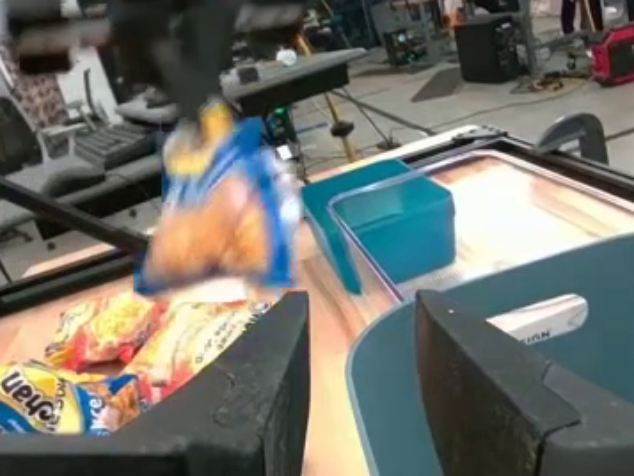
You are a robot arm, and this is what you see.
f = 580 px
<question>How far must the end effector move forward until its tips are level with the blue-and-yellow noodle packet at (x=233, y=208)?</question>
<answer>7.5 in</answer>
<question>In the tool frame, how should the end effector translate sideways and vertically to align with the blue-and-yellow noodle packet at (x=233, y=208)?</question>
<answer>2.1 in left, 1.9 in down</answer>
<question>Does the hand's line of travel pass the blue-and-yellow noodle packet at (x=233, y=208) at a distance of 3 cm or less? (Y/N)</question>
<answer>N</answer>
